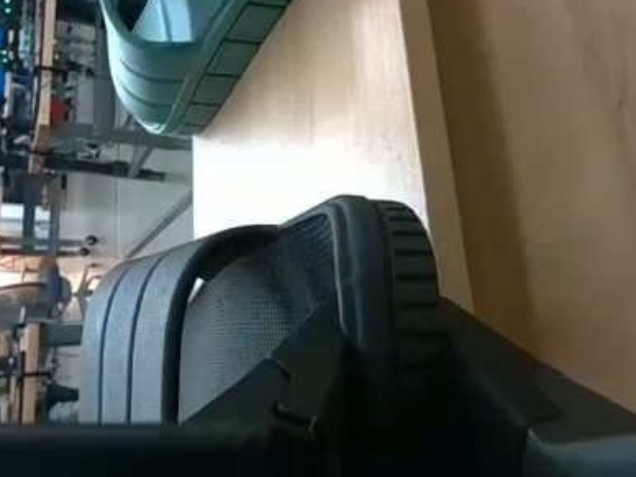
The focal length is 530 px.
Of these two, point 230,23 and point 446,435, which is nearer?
point 446,435

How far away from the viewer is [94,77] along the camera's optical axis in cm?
350.8

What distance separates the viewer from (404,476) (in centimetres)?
8.3

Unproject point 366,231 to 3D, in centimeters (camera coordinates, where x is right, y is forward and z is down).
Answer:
(0.9, 9.3, -0.1)

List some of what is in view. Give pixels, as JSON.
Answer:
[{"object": "teal slide", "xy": [212, 10]}]

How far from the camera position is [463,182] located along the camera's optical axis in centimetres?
20.1

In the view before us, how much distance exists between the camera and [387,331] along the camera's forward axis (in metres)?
0.084

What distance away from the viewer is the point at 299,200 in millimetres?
223

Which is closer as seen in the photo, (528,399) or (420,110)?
(528,399)

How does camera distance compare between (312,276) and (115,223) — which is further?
(115,223)

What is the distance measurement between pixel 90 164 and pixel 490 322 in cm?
381.6

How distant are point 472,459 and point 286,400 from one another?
28mm

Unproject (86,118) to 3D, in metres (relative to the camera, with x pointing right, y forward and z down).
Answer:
(-1.503, 3.508, -0.780)

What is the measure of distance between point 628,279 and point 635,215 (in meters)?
0.018

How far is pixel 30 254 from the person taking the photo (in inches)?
141.28

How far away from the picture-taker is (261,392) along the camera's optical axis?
66 mm

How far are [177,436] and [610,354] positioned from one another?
14.8 centimetres

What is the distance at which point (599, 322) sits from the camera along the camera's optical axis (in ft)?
0.498
